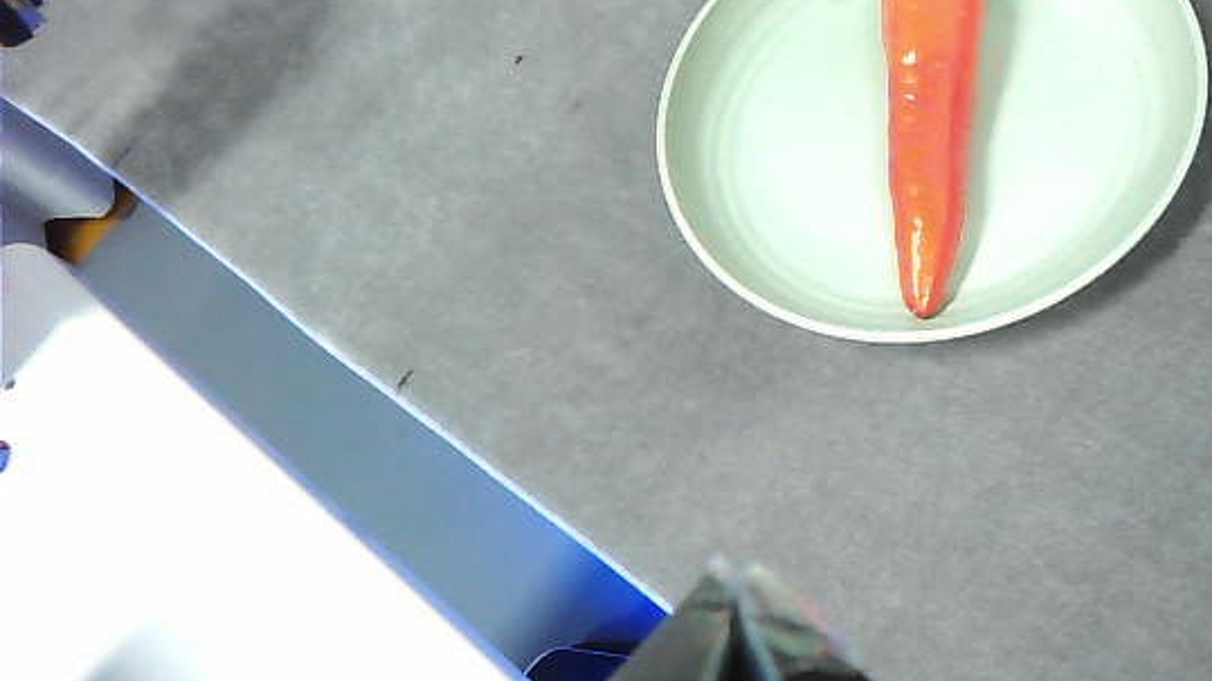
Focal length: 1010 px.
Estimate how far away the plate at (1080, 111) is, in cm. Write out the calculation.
True size ≈ 19.7 cm
Edge pixels: (657, 171), (1208, 73)
Size in the image = √((1208 - 657)² + (171 - 73)²) = 560 px
Depth = focal length · true size / size in the image = 1010 · 19.7 / 560 = 35.5 cm
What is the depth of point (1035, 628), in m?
0.323
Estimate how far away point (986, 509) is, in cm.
34.0
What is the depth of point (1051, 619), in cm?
32.2
